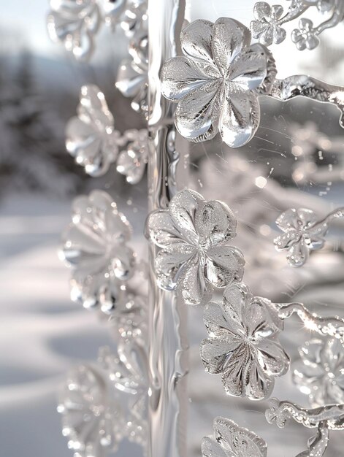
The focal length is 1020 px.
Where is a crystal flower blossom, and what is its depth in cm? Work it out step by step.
Location: (218, 82)
Endpoints: (212, 137), (220, 17)
Span in pixels = sqrt((220 - 212)**2 + (137 - 17)**2) = 120 px
Real span ~ 4.5 cm
Distance from the camera = focal length * real span / span in pixels = 1020 * 4.5 / 120 = 38.2 cm
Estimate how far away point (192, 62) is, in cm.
38.9
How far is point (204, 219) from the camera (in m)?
0.393
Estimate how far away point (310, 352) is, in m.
0.402
